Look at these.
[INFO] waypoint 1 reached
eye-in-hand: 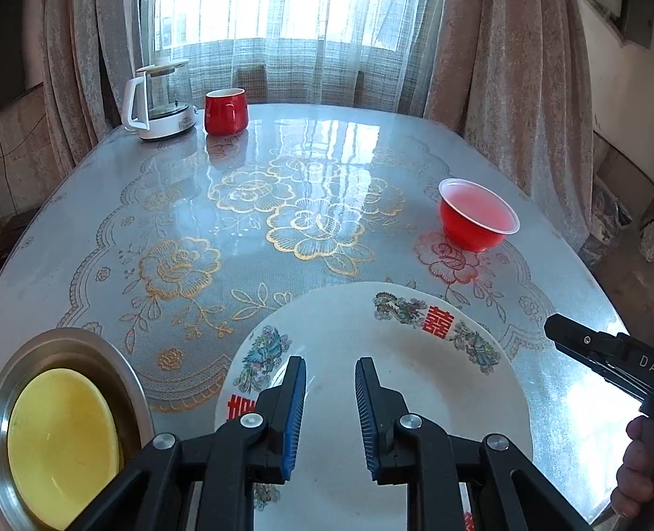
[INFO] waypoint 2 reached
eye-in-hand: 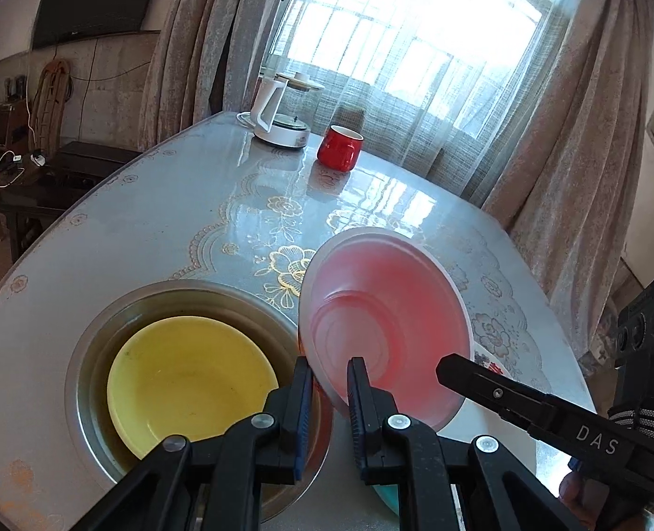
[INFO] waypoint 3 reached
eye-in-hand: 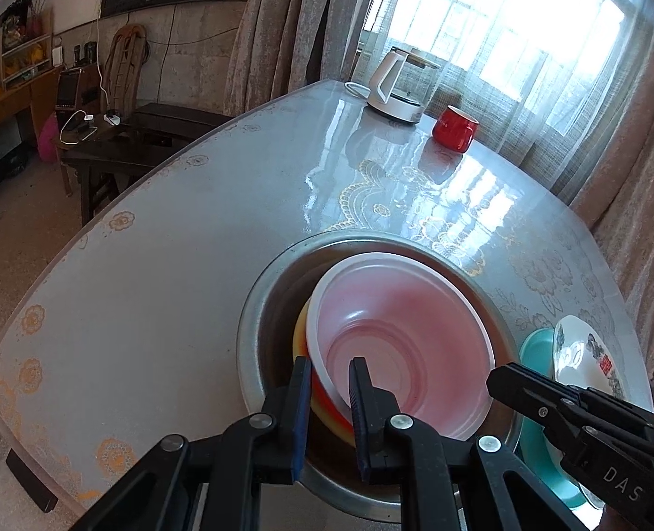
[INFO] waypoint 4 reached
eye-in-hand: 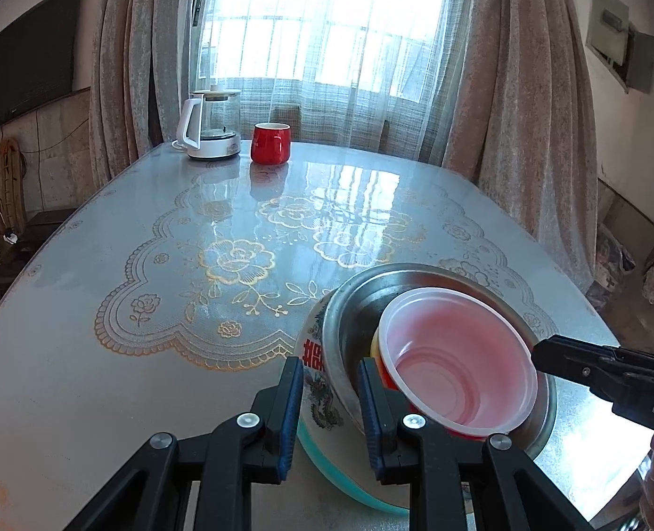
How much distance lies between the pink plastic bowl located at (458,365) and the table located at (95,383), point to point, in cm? 29.8
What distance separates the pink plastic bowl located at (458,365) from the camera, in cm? 20.0
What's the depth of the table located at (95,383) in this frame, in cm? 16.7
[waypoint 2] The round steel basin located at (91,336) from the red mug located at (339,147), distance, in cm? 56.2
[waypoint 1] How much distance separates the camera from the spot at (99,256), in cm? 26.3
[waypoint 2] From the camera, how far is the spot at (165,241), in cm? 29.9
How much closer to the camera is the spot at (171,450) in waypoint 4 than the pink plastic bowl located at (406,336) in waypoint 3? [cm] 12.8
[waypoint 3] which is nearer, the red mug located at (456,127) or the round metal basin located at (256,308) round metal basin
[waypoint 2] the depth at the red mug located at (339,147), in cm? 58.1
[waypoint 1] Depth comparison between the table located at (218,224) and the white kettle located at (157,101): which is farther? white kettle
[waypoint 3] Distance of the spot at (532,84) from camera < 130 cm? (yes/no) Yes
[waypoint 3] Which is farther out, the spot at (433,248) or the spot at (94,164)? spot at (94,164)
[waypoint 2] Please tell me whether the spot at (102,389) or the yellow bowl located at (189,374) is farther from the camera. yellow bowl located at (189,374)
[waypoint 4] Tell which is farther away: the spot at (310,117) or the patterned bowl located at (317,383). spot at (310,117)
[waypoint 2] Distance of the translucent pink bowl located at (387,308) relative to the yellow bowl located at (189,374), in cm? 15.7
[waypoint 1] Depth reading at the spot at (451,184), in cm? 35.4
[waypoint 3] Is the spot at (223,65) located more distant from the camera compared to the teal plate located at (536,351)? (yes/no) Yes
